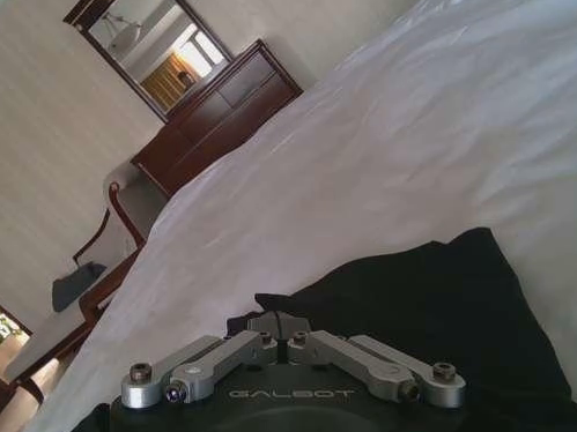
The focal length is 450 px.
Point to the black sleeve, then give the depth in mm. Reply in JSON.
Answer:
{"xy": [433, 299], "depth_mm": 272}

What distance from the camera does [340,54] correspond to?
3188 mm

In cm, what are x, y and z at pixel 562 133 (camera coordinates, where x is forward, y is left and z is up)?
(32.3, -18.6, 5.6)

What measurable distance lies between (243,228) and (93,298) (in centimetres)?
125.1

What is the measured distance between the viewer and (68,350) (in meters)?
3.45

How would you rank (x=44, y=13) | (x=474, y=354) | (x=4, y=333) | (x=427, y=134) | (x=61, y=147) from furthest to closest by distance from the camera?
(x=4, y=333), (x=61, y=147), (x=44, y=13), (x=427, y=134), (x=474, y=354)

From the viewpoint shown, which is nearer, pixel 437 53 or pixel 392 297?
pixel 392 297

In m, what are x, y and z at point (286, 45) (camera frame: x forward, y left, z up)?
(3.172, 0.019, 1.182)

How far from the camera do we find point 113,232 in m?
3.52

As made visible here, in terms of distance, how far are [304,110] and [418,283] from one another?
831mm

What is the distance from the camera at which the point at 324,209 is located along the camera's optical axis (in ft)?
1.60

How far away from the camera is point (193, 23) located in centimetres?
307.2

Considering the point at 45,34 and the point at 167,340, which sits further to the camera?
the point at 45,34

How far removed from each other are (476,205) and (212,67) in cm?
310.5

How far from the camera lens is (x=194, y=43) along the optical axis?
3119mm

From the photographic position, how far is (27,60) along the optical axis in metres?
3.16

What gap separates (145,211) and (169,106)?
2.663 ft

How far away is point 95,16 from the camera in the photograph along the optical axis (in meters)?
3.02
